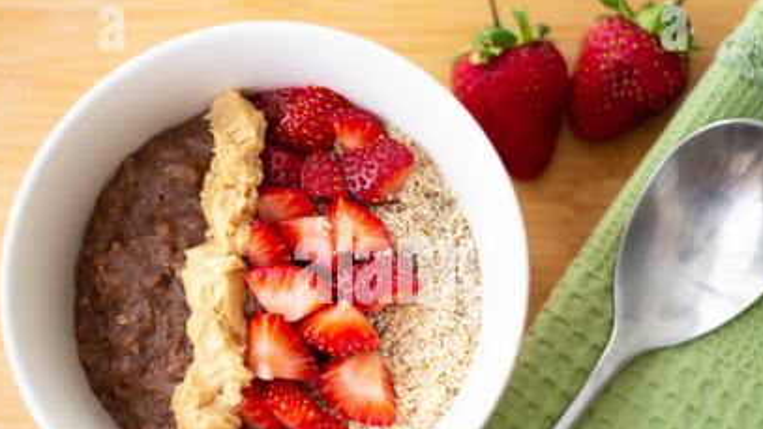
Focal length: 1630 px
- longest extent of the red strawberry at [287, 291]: 1 in.
